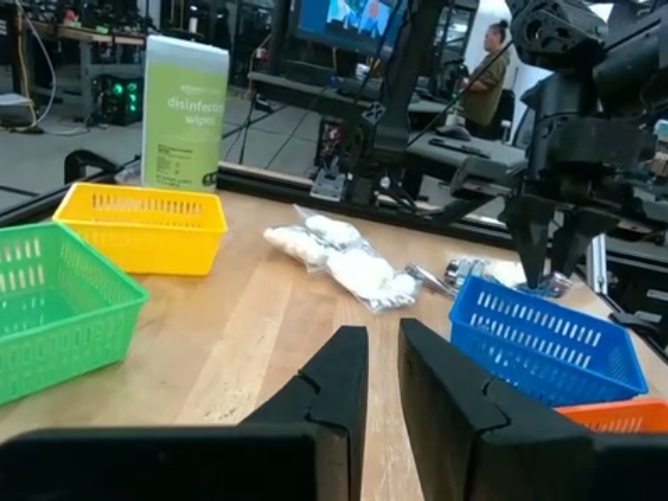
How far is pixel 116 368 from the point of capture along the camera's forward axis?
328mm

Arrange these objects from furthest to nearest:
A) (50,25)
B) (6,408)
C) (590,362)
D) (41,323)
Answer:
1. (50,25)
2. (590,362)
3. (41,323)
4. (6,408)

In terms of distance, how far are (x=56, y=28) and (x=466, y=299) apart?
12.350 feet

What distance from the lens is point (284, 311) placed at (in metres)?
0.445

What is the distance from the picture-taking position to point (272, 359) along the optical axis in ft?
1.222

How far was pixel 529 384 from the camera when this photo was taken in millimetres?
358

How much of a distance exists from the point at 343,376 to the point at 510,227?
36.6 cm

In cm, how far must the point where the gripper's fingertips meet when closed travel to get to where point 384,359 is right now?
30.5

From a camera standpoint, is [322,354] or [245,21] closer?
[322,354]

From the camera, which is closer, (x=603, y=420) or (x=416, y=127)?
(x=603, y=420)

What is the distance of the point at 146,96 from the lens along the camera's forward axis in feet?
2.031

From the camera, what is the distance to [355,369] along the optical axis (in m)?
0.077

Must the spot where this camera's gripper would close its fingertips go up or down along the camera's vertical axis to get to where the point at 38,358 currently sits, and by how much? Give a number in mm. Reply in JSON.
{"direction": "down", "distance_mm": 47}

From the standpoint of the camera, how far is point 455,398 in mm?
67

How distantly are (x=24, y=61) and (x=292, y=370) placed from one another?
3979 mm

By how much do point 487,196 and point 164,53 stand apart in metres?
0.449

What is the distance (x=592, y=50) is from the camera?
37.5 centimetres

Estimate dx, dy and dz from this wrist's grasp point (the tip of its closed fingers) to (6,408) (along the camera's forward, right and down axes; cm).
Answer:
(17.1, -21.6, 7.9)

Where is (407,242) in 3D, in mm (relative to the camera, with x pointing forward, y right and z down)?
(681, 111, -11)

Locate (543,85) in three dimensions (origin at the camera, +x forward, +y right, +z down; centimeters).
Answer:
(40.9, 19.2, -15.1)

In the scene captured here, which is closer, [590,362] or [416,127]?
[590,362]

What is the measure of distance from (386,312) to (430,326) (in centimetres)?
4.9

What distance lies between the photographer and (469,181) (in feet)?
1.269

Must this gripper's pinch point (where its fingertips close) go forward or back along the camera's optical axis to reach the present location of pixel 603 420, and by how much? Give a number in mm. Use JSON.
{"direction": "forward", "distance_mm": 198}

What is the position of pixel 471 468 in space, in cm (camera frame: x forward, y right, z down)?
(6.1, 1.9, 3.0)

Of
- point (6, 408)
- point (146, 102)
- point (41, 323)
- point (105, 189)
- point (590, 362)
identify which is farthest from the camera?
point (146, 102)

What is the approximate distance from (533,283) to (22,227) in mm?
425
